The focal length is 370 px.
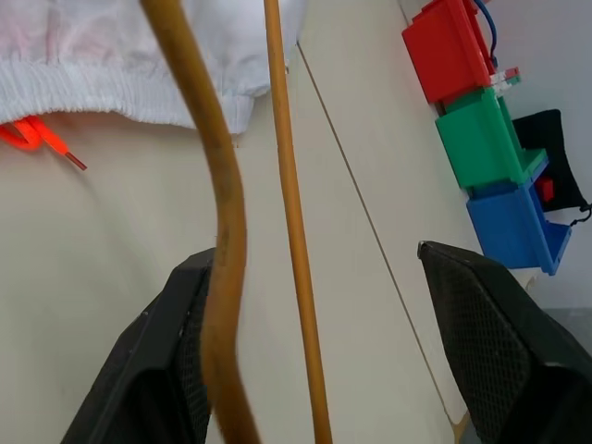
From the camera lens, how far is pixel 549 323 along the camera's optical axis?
0.203 feet

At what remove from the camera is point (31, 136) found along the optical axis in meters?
0.159

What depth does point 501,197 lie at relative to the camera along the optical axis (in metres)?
0.483

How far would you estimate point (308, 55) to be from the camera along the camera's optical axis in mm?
330

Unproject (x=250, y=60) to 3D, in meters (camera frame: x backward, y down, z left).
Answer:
(-0.255, -0.112, 0.030)

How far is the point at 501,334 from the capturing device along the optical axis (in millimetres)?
63

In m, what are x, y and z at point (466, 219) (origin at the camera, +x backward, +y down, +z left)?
(-0.513, 0.000, -0.245)

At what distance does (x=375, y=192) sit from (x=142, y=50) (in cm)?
24.6

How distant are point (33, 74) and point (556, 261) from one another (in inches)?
23.23

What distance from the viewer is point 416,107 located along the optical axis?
0.469 meters

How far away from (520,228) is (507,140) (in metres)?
0.122

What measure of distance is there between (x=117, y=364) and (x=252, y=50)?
0.243 meters

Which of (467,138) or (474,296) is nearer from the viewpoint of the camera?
(474,296)

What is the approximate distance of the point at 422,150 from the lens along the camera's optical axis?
0.460m

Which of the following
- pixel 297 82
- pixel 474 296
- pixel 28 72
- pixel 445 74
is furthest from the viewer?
pixel 445 74

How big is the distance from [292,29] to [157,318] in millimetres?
288

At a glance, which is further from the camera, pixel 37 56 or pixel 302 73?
pixel 302 73

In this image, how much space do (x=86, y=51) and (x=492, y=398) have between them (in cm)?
20.8

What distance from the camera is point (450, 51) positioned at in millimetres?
449

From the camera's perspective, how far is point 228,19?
0.797 feet

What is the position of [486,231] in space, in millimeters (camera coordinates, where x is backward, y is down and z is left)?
(-517, 17, -275)

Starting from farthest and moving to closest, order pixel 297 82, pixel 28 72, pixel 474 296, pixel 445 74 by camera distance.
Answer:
pixel 445 74
pixel 297 82
pixel 28 72
pixel 474 296

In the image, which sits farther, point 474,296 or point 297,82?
point 297,82
